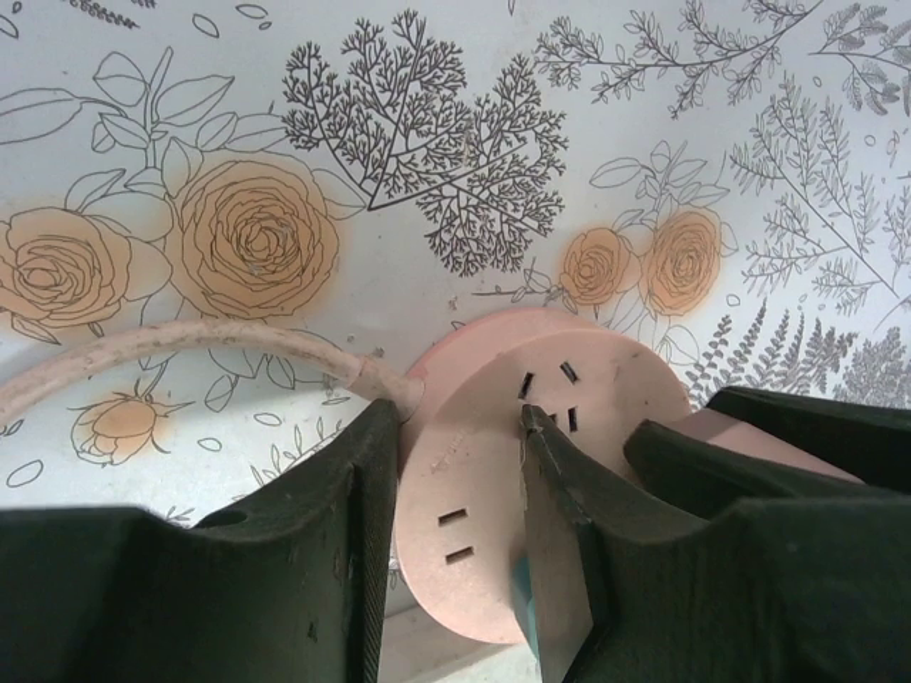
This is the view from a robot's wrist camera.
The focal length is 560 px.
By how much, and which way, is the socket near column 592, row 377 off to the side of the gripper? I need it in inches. 1.5 to the right
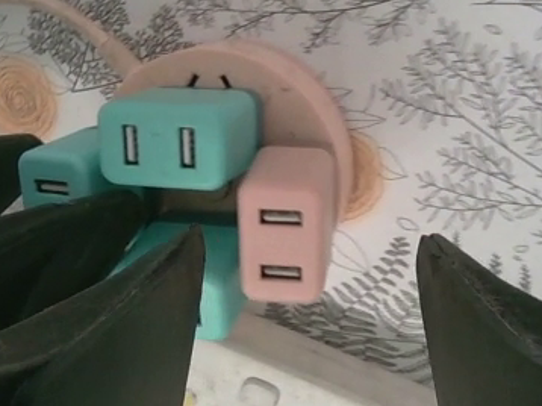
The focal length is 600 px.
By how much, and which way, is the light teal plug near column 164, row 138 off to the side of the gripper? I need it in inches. 1.7 to the left
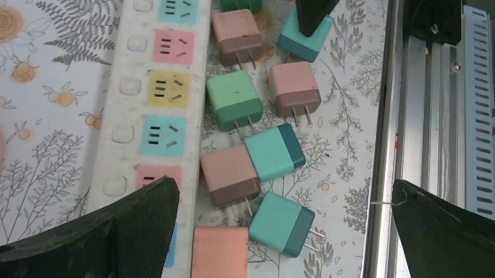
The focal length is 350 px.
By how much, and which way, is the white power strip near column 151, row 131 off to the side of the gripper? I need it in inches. 4.2 to the left
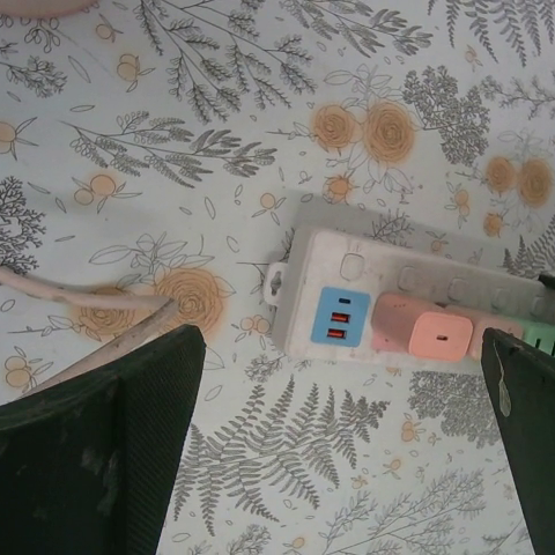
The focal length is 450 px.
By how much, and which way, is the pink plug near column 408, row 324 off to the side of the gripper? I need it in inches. 1.5 to the right
